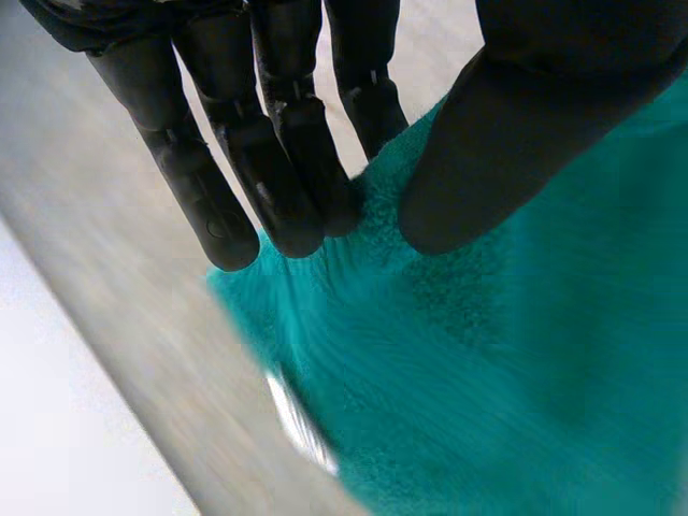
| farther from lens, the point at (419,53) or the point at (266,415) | The point at (419,53). |
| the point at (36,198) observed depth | 0.816 m. |
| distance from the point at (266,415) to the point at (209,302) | 0.197 m. |
